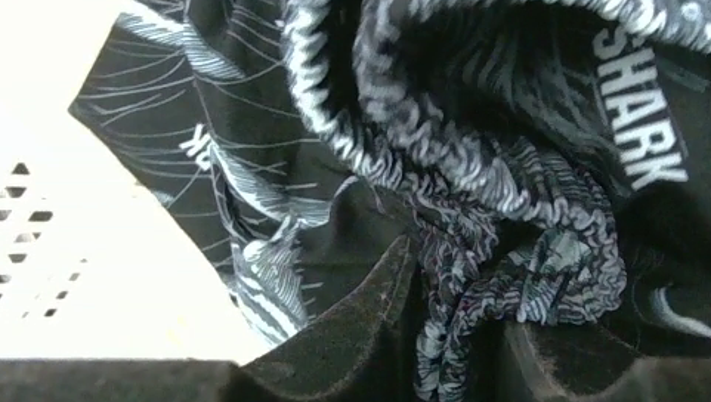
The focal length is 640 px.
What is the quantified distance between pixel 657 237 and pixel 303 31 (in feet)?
0.204

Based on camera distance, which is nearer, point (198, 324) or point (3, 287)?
point (3, 287)

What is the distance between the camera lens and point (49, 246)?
0.854 feet

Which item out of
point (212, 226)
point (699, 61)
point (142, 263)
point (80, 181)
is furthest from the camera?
point (142, 263)

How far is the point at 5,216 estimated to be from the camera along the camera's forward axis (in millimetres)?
235

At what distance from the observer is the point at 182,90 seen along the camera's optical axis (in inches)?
6.46

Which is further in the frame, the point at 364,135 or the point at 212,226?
the point at 212,226

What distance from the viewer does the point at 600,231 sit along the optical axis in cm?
9.0

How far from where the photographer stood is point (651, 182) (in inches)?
3.44

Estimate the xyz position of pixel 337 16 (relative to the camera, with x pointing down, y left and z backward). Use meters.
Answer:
(-0.023, 0.002, -0.082)

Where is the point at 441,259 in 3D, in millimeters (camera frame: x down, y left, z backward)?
(9, -14, -101)

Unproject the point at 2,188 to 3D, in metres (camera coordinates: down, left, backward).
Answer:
(-0.004, 0.112, -0.225)

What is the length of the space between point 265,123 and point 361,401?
0.085 m

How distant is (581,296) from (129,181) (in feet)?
0.675

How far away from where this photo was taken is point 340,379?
0.068 meters

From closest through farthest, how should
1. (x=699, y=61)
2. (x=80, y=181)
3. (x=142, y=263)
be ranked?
(x=699, y=61)
(x=80, y=181)
(x=142, y=263)

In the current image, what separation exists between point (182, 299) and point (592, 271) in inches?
9.73

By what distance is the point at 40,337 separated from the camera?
289 mm

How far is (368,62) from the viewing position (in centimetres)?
7.9

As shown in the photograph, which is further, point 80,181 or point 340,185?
point 80,181

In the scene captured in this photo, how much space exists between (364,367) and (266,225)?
0.079 meters

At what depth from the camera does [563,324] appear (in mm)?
89

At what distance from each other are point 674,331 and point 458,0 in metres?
0.067
